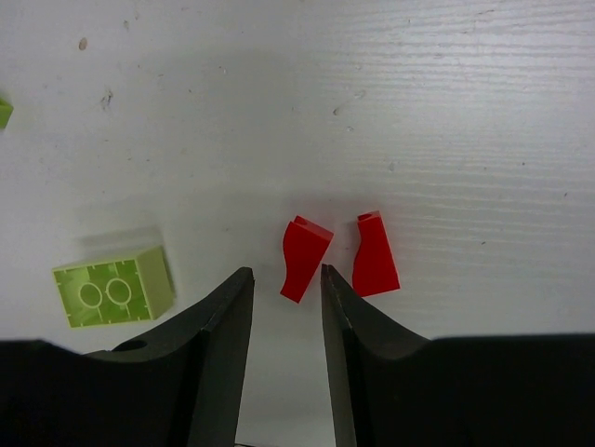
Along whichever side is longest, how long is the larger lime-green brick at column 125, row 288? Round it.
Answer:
5 centimetres
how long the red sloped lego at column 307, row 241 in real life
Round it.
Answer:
3 centimetres
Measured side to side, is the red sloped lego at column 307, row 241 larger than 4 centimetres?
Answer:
no
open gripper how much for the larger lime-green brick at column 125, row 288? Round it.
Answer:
3 centimetres
